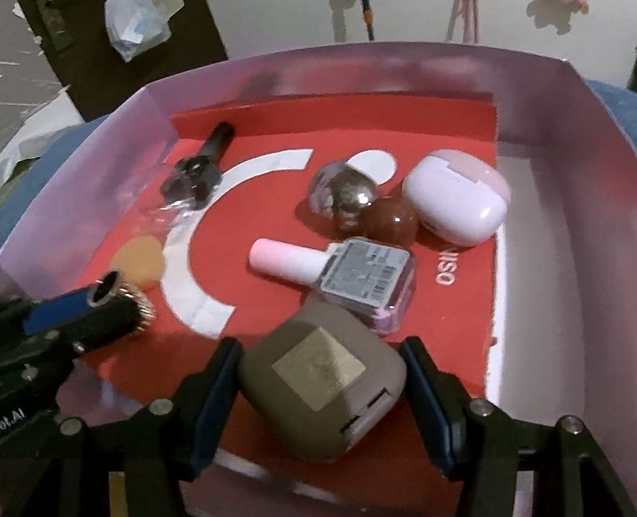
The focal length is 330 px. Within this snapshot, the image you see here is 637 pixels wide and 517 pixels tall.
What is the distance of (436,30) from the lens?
975 millimetres

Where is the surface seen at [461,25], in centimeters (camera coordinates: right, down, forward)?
(53.5, -87.6, 92.1)

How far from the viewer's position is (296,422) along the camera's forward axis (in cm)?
9.1

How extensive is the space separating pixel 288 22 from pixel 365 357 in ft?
4.716

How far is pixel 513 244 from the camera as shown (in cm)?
14.5

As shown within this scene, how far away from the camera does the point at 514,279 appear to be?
135 millimetres

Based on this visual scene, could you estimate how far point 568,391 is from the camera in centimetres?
9.9

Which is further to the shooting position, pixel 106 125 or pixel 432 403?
pixel 106 125

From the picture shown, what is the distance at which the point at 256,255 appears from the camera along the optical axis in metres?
0.156

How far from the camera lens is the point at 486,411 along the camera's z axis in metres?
0.071

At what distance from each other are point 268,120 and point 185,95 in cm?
7.8

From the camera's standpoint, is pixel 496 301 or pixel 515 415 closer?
pixel 515 415

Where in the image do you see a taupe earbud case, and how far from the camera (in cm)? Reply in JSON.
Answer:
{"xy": [322, 383], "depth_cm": 9.8}

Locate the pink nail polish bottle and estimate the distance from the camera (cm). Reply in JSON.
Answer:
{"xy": [362, 276], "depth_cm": 12.9}

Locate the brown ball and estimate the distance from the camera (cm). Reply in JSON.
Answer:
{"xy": [391, 219], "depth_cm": 14.2}

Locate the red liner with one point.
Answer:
(452, 145)

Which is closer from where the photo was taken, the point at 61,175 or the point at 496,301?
the point at 496,301

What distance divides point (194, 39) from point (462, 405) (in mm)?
1469

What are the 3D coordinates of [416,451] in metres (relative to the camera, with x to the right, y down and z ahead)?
(0.036, 0.071, 0.102)

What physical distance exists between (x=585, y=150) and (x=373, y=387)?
0.495 ft

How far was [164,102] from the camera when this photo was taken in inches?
9.36
